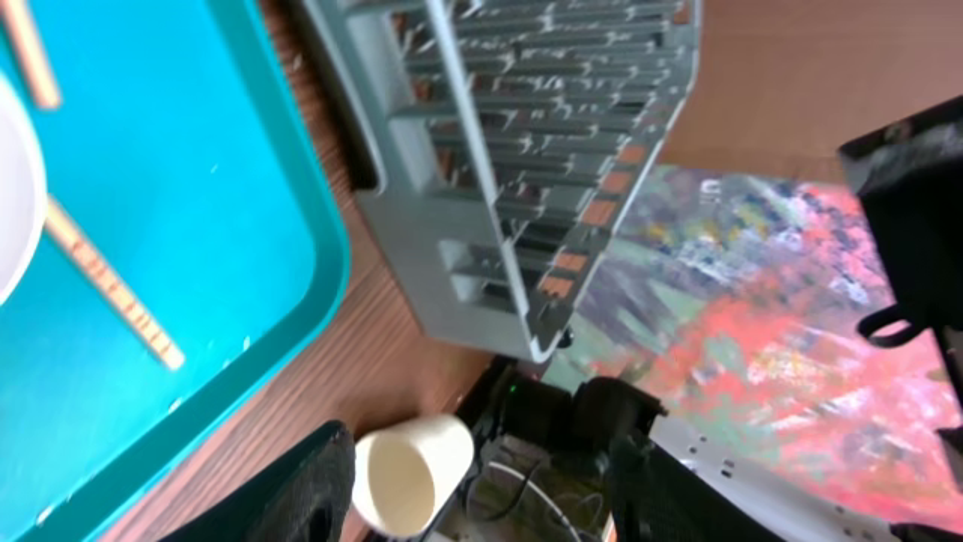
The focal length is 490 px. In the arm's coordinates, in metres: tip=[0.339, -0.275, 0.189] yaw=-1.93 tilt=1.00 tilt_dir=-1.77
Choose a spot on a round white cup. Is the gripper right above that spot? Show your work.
Round white cup: at (413, 461)
Spot straight below the gripper: (81, 273)
Error right in the image: about 0.151 m
Error up in the image: about -0.177 m
Image right, in the arm's axes = (cos(yaw), sin(yaw)) = (cos(-1.93), sin(-1.93)) = (-0.352, -0.936)
Image up, in the arm's axes = (-sin(yaw), cos(yaw)) = (0.936, -0.352)
Move = error right * image right + error up * image up = 0.151 * (-0.352, -0.936) + (-0.177) * (0.936, -0.352) = (-0.219, -0.079) m
Target = tip + move = (0.339, -0.275) + (-0.219, -0.079) = (0.120, -0.354) m
Length of the move = sqrt((-0.219)^2 + (-0.079)^2) = 0.233 m
Lined up (within 0.02 m)? 0.233 >= 0.02, so no
